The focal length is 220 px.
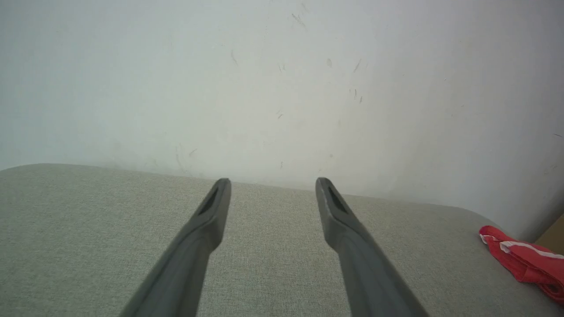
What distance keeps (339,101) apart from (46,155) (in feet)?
2.381

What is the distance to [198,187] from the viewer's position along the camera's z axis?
0.396 metres

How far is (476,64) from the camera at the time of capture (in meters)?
0.488

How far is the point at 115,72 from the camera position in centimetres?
44.2

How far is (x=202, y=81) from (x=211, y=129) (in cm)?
11.0

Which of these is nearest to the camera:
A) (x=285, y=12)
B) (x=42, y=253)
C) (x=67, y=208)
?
(x=42, y=253)

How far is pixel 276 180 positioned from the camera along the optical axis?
59.0 centimetres

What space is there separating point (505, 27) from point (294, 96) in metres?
0.503

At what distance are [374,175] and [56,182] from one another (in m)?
0.687

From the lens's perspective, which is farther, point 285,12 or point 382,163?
point 382,163

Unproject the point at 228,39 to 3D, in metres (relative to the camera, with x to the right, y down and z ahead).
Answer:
(-0.103, -0.224, 0.431)

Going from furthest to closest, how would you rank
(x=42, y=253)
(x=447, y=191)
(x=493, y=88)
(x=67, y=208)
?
(x=447, y=191) → (x=493, y=88) → (x=67, y=208) → (x=42, y=253)

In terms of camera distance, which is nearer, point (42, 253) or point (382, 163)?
point (42, 253)

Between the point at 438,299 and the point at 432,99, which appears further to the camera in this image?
the point at 432,99

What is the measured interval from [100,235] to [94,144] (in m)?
0.354

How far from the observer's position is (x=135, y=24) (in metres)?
0.407

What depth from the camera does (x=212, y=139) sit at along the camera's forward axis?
0.525 m

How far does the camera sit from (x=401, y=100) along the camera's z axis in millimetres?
515

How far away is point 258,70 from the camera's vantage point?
46.1 cm

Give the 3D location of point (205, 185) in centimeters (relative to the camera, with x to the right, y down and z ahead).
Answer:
(-14.0, 6.2, 40.7)

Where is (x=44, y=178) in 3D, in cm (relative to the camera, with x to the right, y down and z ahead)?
(-40.1, 4.5, 35.4)

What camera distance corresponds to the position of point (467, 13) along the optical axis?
1.452ft

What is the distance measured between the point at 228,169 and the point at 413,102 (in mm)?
486
